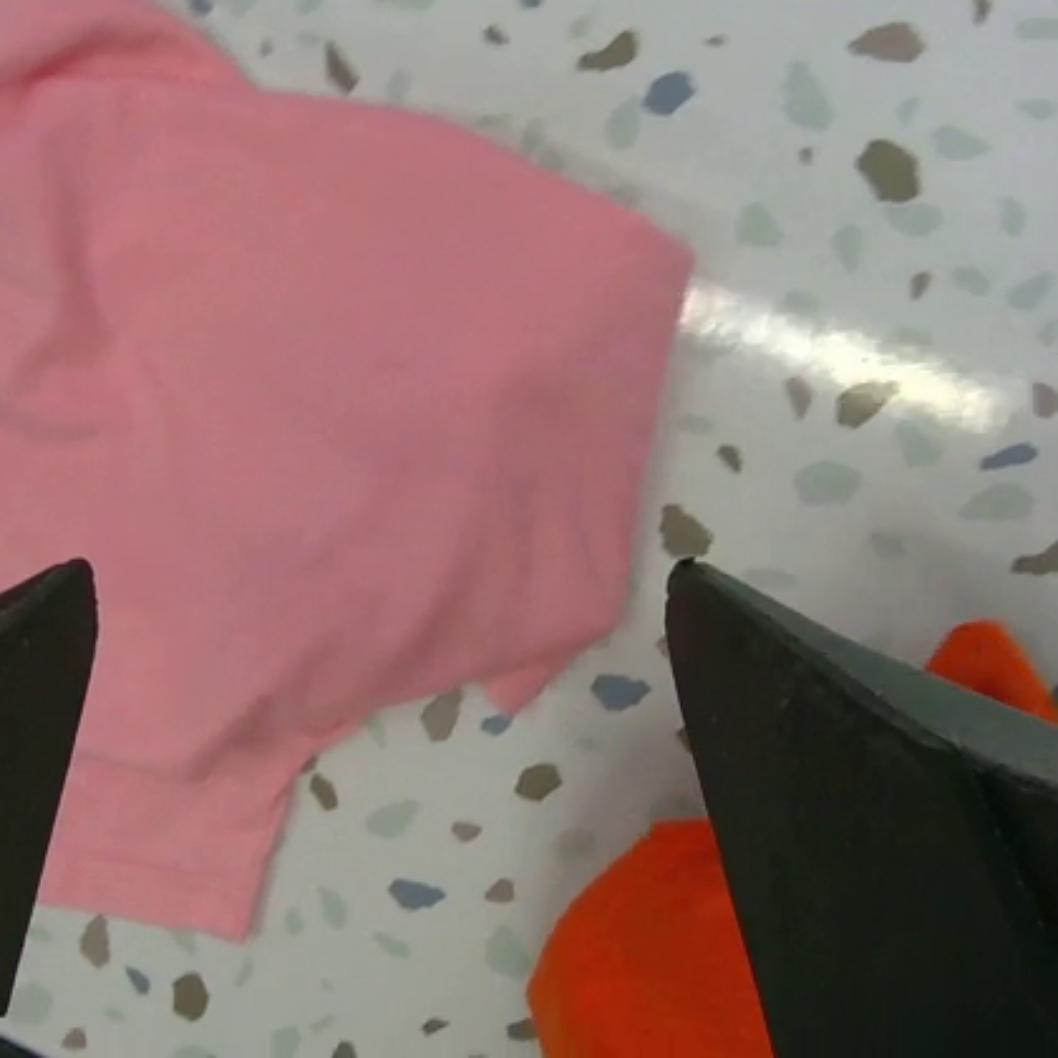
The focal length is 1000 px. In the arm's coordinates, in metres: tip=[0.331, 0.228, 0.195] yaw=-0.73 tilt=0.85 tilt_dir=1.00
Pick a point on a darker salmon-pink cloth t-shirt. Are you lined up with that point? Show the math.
Darker salmon-pink cloth t-shirt: at (23, 290)
Spot straight below the gripper: (473, 507)
Offset right in the picture ≈ -0.158 m
Offset up in the picture ≈ 0.072 m
Picture right, in the arm's axes = (cos(yaw), sin(yaw)) = (cos(-0.73), sin(-0.73)) = (0.745, -0.667)
Picture up, in the arm's axes = (-sin(yaw), cos(yaw)) = (0.667, 0.745)
Move = offset right × picture right + offset up × picture up = -0.158 × (0.745, -0.667) + 0.072 × (0.667, 0.745) = (-0.070, 0.159) m
New position = tip + move = (0.331, 0.228) + (-0.070, 0.159) = (0.261, 0.387) m
Length of the move = √((-0.070)² + 0.159²) = 0.174 m
Lined up (within 0.02 m)? 0.174 ≥ 0.02, so no
